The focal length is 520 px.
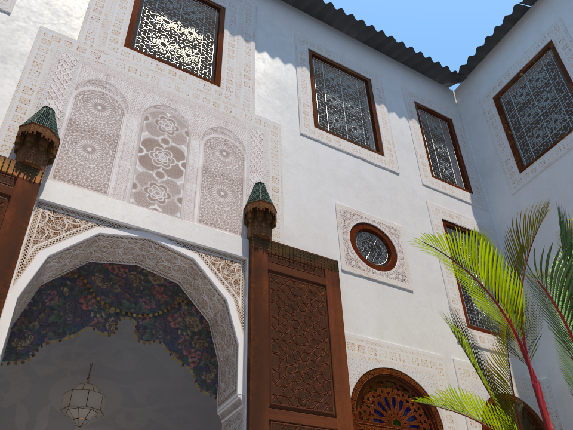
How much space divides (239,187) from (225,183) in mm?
89

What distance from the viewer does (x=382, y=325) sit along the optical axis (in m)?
3.12

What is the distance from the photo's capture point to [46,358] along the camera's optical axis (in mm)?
4279

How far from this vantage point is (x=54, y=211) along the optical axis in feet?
8.23

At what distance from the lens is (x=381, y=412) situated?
2.74 meters

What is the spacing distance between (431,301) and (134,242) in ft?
6.49

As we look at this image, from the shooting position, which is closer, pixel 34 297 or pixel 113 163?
pixel 34 297

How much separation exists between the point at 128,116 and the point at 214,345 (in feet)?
4.62

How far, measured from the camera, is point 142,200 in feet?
9.21

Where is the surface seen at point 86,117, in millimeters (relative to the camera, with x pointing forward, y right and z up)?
(2968, -1090, 522)

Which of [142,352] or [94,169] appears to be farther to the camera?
[142,352]

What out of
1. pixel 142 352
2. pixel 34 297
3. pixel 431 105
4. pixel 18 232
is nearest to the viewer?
pixel 18 232

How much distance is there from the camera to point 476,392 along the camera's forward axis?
3.16 m

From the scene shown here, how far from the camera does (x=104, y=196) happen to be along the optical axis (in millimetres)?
2686

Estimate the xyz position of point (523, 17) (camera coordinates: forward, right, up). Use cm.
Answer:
(505, 214, 176)

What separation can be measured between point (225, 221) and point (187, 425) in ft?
7.96

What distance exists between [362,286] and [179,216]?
1.20 meters

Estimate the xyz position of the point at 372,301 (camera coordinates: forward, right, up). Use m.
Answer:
(3.20, 0.53, -0.53)

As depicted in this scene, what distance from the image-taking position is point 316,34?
485 cm

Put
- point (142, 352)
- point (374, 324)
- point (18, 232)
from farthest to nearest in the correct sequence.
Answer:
1. point (142, 352)
2. point (374, 324)
3. point (18, 232)

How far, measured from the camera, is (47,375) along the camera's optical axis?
13.8 ft

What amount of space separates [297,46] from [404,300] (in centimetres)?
235

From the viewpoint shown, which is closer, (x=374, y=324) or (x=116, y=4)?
(x=374, y=324)
